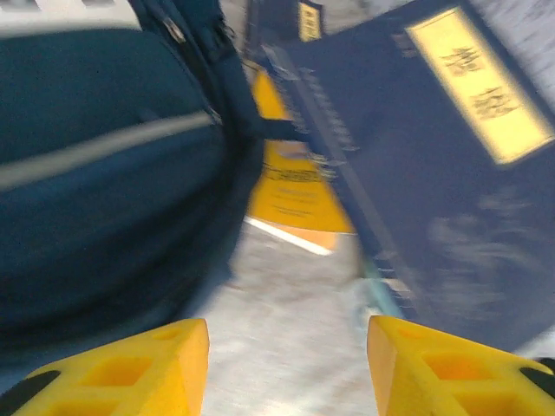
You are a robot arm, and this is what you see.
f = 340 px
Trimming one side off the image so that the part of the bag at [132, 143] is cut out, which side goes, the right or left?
Left
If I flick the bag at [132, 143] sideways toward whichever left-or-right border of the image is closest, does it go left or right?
Left
